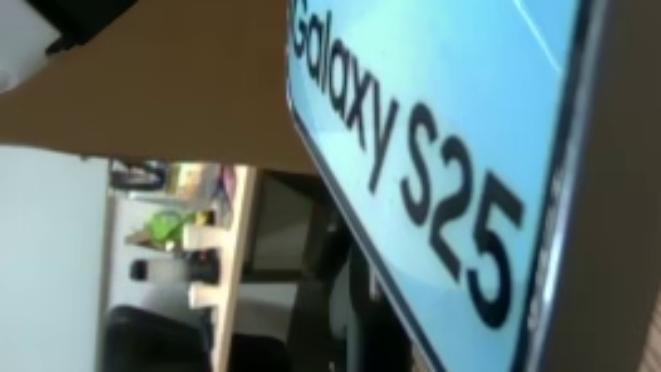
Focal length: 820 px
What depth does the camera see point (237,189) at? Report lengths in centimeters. The depth is 217.7 centimeters.
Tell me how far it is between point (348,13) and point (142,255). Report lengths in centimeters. Roughly 257.2 centimeters.
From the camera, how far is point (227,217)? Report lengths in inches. About 90.2 inches.
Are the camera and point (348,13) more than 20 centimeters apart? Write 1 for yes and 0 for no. 0
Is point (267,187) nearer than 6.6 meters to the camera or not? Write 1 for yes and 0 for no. 1
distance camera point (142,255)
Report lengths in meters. Estimated at 2.574 meters.
